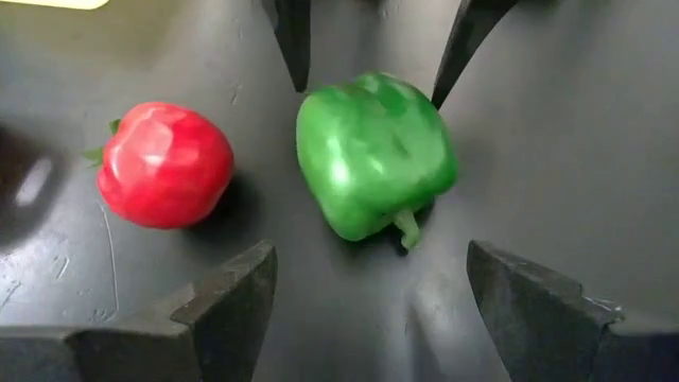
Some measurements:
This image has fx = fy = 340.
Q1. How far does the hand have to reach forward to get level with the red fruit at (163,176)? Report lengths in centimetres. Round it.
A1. roughly 6 cm

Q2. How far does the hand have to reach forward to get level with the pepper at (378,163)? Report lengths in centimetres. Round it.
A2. roughly 5 cm

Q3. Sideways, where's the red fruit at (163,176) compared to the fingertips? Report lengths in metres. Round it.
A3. left 0.10 m

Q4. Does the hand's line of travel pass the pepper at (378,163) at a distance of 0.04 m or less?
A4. yes

